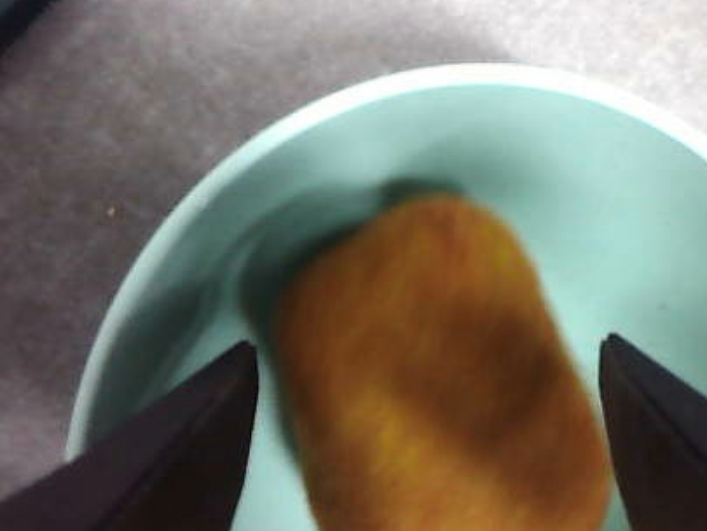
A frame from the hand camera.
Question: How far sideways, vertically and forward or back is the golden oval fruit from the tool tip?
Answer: 0.0 in to the left, 0.3 in down and 0.0 in back.

